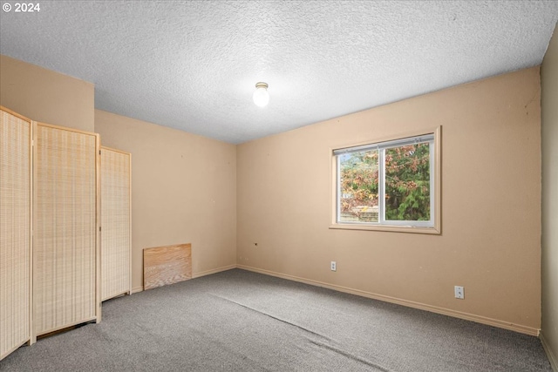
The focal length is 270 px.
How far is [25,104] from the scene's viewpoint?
2287mm

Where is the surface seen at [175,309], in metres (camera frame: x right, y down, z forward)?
(-1.13, 1.36, 2.95)

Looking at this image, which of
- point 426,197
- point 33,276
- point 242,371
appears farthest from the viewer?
point 426,197

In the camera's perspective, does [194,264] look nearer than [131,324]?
No

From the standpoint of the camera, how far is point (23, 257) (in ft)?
6.91

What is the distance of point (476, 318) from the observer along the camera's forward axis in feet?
8.45

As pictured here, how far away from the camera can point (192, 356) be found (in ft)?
6.67

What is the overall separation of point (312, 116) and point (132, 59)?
2.22 meters

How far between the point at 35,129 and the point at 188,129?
2153mm

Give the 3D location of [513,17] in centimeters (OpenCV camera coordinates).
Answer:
(151, -108, 173)

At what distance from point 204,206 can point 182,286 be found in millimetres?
1335

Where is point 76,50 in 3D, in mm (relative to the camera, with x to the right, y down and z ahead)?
(-1582, -1062, 2096)

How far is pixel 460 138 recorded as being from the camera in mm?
2717

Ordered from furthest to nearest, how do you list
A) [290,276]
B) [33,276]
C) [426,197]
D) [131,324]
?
[290,276] → [426,197] → [131,324] → [33,276]

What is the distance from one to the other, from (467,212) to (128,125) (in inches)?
165

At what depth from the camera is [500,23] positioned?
1.78 meters

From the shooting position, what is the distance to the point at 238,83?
2.66 m

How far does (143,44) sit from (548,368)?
12.2 ft

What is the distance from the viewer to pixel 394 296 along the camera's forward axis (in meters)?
3.11

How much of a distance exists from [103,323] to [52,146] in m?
1.70

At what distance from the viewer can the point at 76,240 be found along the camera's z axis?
8.00ft

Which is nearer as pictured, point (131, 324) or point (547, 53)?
point (547, 53)
